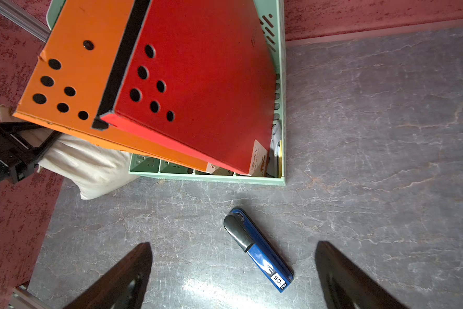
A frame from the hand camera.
estimated depth of the blue stapler at pixel [240, 226]:
31.1 cm
fingertip-to-blue stapler at pixel [240, 226] lateral offset:
right 1.5 cm
